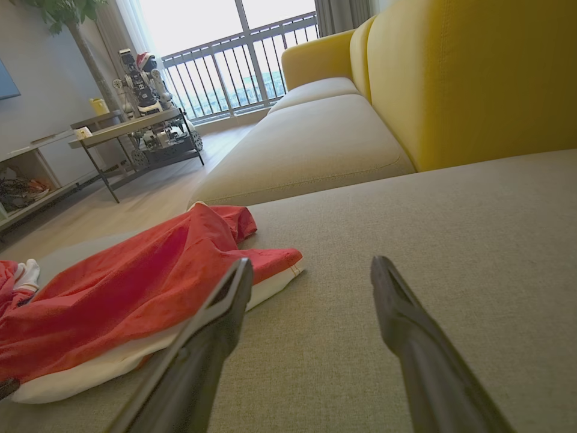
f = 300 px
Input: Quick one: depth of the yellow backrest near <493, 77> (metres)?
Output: 0.45m
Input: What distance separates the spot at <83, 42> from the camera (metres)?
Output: 2.63m
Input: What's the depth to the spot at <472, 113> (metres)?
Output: 0.49m
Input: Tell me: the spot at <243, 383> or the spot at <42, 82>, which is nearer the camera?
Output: the spot at <243, 383>
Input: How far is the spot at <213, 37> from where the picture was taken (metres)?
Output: 3.15m
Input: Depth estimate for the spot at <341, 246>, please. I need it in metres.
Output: 0.31m
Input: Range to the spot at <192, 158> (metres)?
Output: 2.53m
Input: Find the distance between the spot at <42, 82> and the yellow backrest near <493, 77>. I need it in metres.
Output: 3.13m
